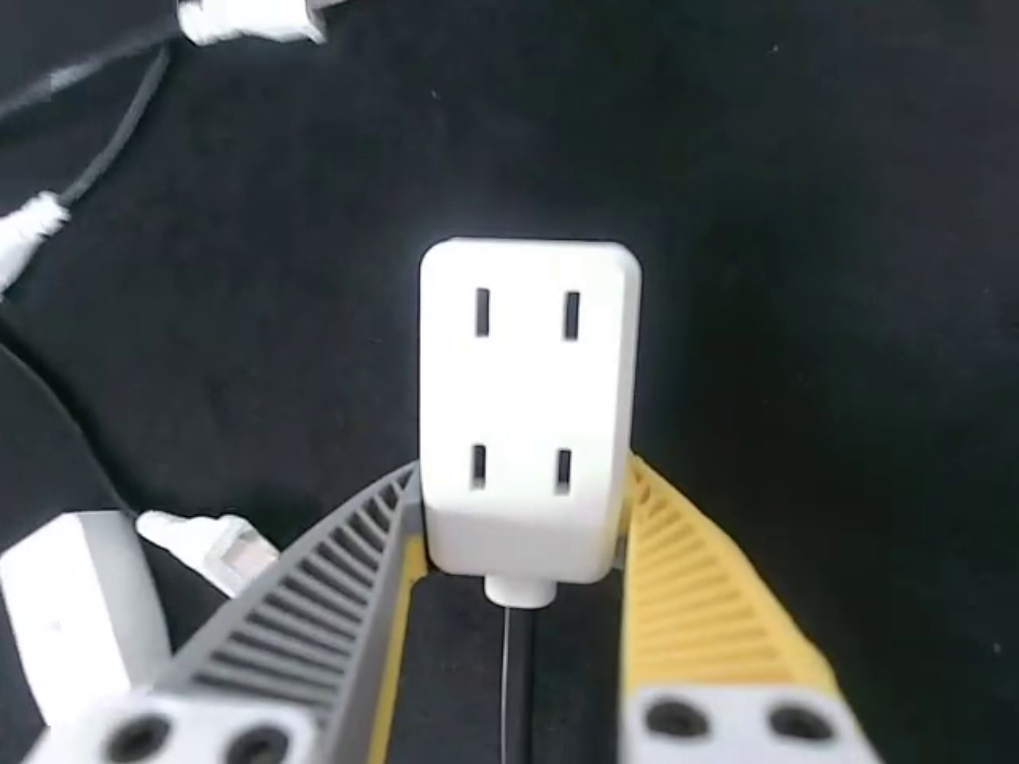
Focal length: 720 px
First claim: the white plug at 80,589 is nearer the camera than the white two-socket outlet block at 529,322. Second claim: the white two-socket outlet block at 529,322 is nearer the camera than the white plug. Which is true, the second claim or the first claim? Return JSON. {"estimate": "the second claim"}
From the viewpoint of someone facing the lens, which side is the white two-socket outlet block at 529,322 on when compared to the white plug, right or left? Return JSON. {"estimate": "left"}
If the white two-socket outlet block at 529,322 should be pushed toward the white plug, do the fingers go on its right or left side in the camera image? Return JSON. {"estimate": "right"}
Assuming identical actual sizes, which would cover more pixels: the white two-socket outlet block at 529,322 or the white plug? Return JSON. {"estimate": "the white two-socket outlet block"}
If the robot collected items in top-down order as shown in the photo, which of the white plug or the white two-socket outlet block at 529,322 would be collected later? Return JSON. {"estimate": "the white plug"}
